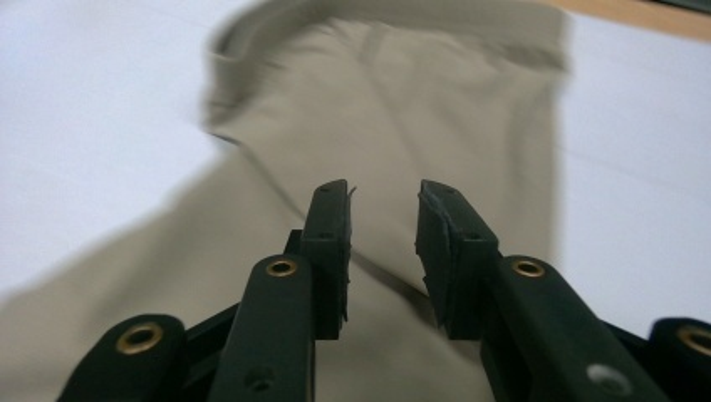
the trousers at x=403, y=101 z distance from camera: 0.21 metres
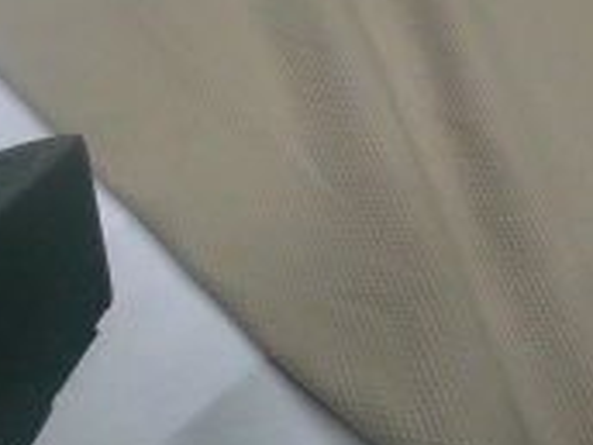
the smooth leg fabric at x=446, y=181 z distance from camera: 0.15 metres
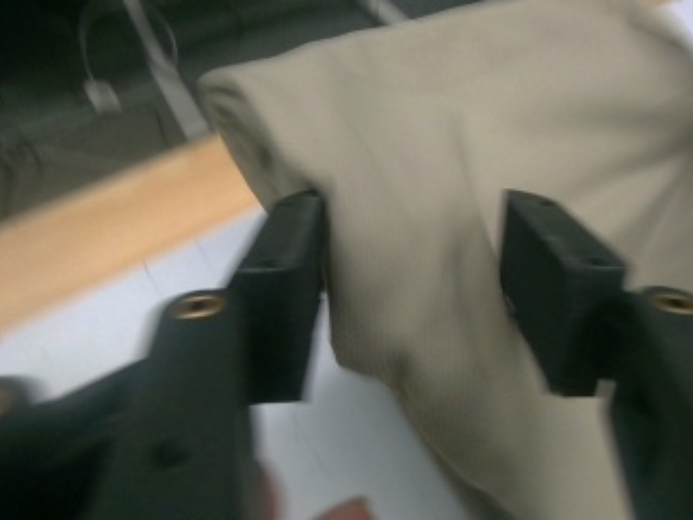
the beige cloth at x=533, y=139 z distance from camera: 0.16 metres
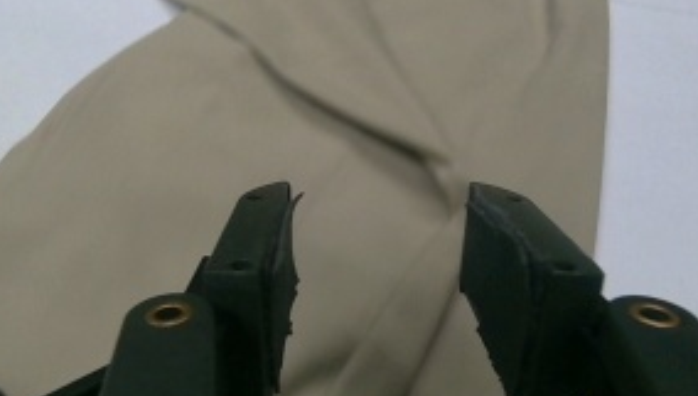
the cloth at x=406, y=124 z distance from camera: 0.19 metres
